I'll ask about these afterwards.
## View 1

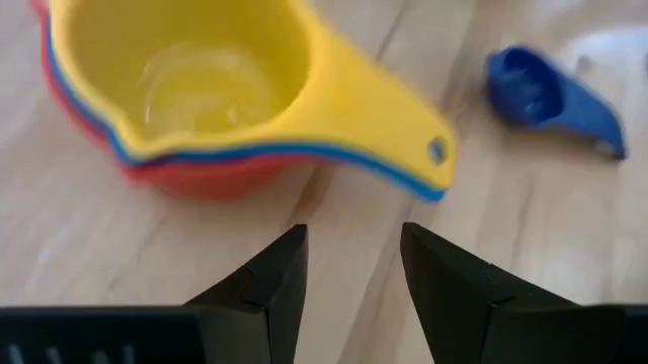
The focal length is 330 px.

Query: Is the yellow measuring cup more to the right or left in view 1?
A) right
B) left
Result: B
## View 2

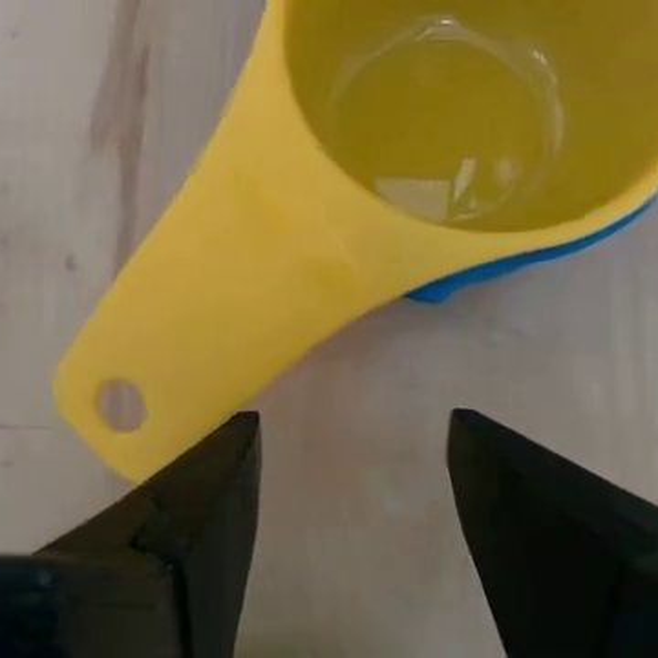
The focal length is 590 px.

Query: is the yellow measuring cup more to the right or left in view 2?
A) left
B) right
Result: B
